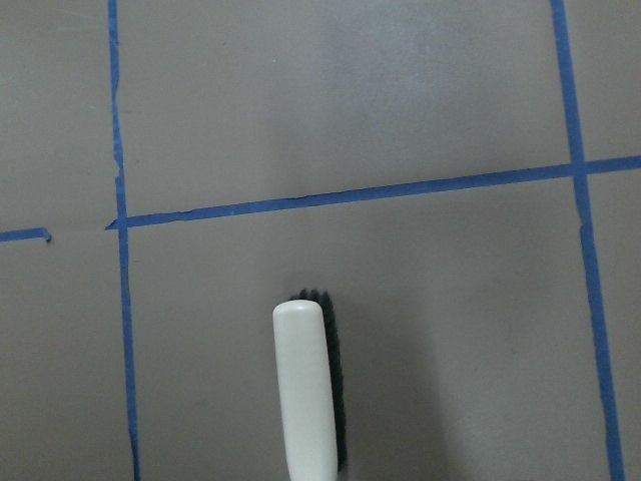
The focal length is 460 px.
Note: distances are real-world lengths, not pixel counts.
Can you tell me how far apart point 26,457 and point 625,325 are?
0.550m

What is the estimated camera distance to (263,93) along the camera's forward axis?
1.373 feet

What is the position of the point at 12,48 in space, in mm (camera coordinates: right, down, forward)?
(-325, -200, 483)

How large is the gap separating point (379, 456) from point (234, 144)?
0.973 ft

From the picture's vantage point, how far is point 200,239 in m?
0.425

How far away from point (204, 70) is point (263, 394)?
30.0 cm

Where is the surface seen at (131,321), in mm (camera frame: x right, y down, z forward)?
(-179, 77, 437)

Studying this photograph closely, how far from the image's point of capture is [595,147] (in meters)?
0.357

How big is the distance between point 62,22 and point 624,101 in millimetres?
524

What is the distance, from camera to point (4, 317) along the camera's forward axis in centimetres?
46.6

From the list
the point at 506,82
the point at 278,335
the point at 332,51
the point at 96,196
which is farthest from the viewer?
the point at 96,196

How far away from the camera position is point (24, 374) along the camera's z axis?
45.8cm

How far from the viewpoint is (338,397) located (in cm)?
39.1

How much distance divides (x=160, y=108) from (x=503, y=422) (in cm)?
40.6

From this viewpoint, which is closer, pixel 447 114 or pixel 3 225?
pixel 447 114

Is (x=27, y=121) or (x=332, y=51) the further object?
(x=27, y=121)

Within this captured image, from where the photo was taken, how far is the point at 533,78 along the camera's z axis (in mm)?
369

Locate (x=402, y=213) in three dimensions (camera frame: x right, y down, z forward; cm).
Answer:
(6.7, -2.1, 38.7)

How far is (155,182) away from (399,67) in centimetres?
24.5

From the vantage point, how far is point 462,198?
37.7cm

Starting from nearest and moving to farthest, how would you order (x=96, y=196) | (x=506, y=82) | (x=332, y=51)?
(x=506, y=82)
(x=332, y=51)
(x=96, y=196)

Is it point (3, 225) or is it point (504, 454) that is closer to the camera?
point (504, 454)

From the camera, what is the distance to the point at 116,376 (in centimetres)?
43.7
